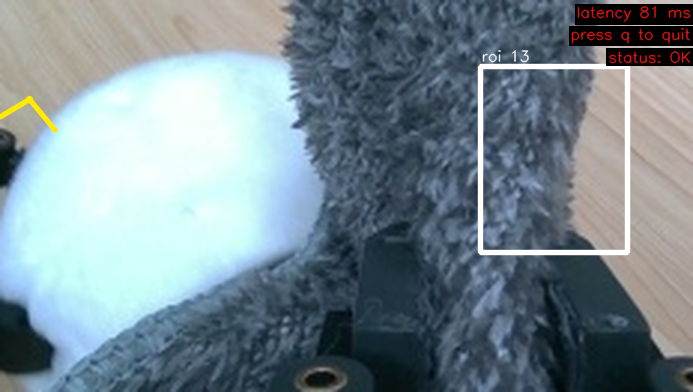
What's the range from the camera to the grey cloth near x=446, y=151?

93 millimeters

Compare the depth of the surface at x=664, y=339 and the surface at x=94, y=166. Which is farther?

the surface at x=664, y=339

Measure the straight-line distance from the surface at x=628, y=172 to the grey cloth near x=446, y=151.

218 millimeters

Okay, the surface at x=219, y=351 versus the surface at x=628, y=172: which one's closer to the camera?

the surface at x=219, y=351

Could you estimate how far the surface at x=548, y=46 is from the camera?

90 millimeters

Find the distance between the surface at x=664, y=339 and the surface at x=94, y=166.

206 millimeters

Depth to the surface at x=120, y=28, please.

382 millimeters

